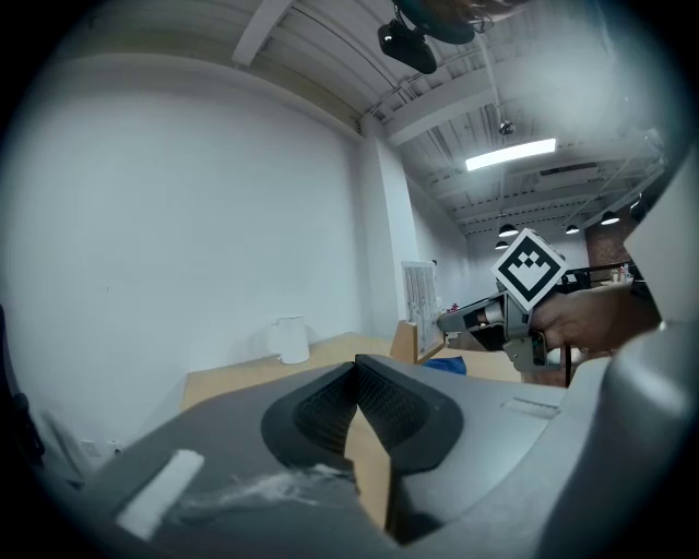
how far away is the card holder at (421,319) from the camera in this shot
approx. 0.21 m
Tell me how far into the scene the spot at pixel (446,363) sits, measured from the camera.
approx. 0.54 m
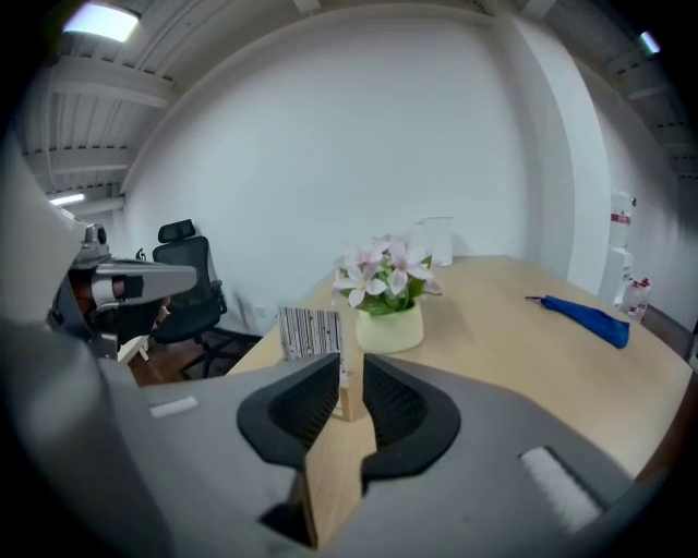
how far away is the spot at pixel (452,210) from the camera in this shot
approx. 0.77 m
Tell me how far into the scene the black office chair at (203,259) sits, measured from the camera.
approx. 1.13 m
